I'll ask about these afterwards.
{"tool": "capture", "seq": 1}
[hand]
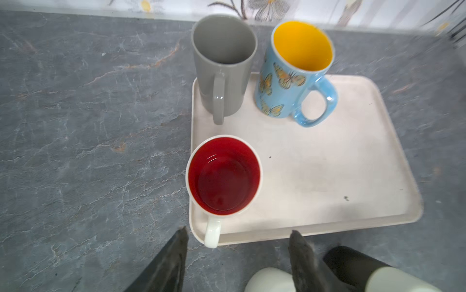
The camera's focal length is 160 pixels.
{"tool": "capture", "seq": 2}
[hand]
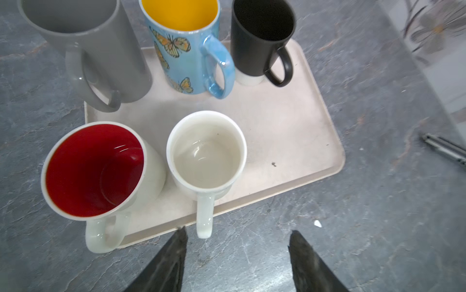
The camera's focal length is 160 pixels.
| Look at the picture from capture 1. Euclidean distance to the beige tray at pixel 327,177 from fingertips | 0.24 m |
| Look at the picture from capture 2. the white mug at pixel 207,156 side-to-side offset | left 0.05 m |
